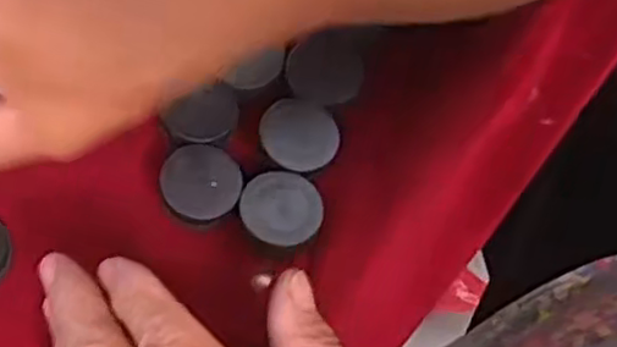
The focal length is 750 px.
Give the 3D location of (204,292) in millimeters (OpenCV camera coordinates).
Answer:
(-42, 48, 301)

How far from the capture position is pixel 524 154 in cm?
44.4

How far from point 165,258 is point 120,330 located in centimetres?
7.1

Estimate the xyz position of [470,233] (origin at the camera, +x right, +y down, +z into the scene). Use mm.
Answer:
(81, 33, 420)

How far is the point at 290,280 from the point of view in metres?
0.263

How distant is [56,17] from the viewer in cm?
22.1

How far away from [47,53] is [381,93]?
162 millimetres

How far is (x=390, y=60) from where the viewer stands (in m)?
0.343

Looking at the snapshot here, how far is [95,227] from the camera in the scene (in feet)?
1.001

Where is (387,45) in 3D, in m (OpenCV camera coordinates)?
(0.030, -0.052, 0.342)

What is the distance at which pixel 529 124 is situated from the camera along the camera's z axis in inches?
17.62

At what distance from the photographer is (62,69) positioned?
225mm

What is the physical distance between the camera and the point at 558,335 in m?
0.393

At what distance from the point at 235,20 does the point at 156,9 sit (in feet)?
0.094

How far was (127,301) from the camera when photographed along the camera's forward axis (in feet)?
0.796
